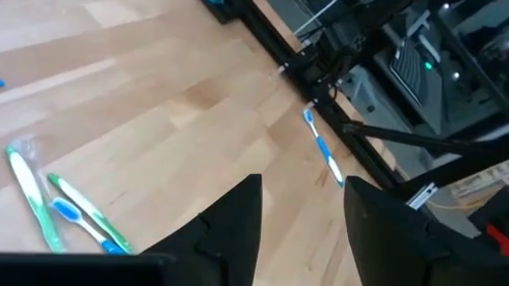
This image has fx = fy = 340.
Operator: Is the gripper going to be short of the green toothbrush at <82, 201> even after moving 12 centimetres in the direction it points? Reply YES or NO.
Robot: YES
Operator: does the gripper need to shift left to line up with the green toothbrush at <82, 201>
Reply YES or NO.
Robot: YES
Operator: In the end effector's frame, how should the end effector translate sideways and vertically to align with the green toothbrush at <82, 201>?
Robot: left: 21.3 centimetres; down: 13.9 centimetres
